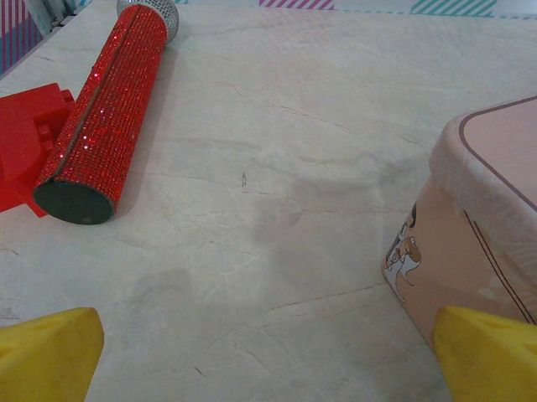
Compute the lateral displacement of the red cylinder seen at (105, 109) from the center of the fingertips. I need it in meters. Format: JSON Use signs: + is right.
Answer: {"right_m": -0.091}
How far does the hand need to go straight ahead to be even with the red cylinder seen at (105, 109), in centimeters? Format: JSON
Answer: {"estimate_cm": 12.3}
